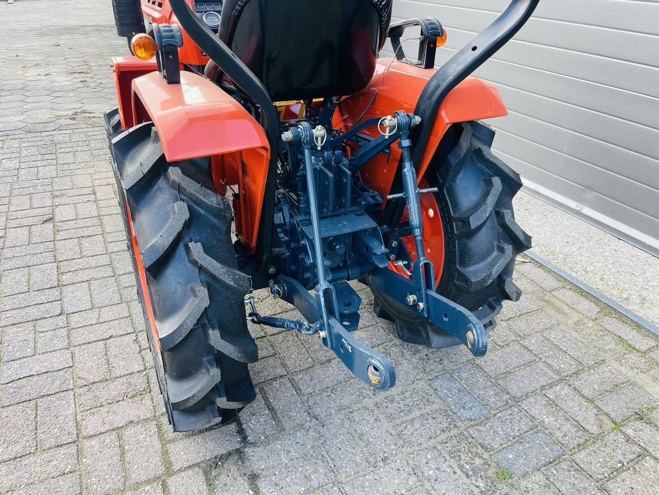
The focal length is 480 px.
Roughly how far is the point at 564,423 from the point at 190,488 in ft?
5.16

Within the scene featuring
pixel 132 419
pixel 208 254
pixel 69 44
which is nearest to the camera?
pixel 208 254

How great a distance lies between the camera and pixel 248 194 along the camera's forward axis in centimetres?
200

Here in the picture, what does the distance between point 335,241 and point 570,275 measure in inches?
74.7

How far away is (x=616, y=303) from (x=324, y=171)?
207 centimetres

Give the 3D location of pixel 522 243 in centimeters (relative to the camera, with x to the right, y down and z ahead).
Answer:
(82, -1, 203)

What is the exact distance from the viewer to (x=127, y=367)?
2262mm

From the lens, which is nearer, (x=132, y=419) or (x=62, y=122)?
(x=132, y=419)

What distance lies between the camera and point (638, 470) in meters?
1.90

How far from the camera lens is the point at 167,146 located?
147cm

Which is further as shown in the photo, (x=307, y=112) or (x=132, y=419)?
(x=307, y=112)

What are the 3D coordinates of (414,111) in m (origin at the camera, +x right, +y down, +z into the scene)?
(0.33, -0.53, 1.87)

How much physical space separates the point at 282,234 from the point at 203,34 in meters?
0.90

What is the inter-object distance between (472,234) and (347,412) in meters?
0.93

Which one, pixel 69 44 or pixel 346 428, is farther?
pixel 69 44

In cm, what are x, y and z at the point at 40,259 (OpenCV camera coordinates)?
(-183, 8, 303)

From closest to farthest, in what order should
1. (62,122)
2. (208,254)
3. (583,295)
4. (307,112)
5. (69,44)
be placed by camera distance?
(208,254), (307,112), (583,295), (62,122), (69,44)

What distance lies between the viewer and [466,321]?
5.49ft

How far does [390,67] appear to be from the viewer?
219 centimetres

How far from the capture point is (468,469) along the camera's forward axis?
1.87 meters

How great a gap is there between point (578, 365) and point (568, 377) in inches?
4.9

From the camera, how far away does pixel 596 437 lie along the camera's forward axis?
6.66ft

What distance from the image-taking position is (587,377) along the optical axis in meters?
2.34
